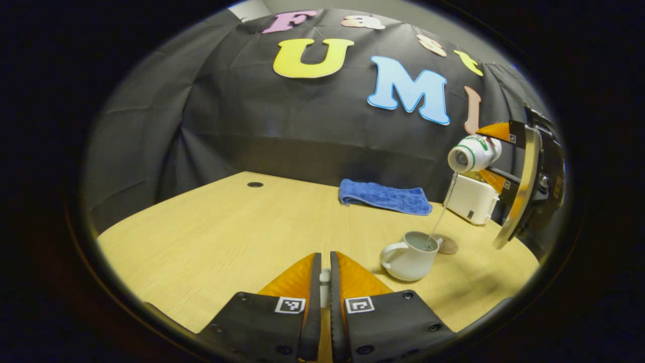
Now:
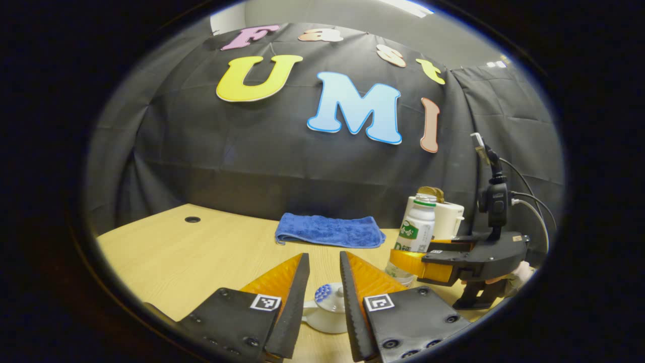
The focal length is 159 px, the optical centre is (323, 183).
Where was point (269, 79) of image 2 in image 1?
[327, 59]
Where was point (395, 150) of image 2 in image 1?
[444, 130]
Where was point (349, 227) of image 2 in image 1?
[403, 195]
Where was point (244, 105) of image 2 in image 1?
[305, 81]
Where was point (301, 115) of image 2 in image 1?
[360, 93]
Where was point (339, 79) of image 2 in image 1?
[391, 63]
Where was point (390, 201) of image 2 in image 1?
[437, 175]
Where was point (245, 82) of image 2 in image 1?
[302, 61]
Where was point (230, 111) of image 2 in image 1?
[291, 85]
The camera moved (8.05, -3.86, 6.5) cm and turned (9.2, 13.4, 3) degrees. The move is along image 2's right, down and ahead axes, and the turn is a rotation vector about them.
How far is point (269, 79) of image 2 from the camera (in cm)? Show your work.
Match in image 1: (327, 59)
Lens distortion: too large to triangulate
Estimated depth ≈ 48.0 cm
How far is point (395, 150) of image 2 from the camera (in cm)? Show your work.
Match in image 1: (444, 130)
Lens distortion: too large to triangulate
Estimated depth ≈ 58.7 cm
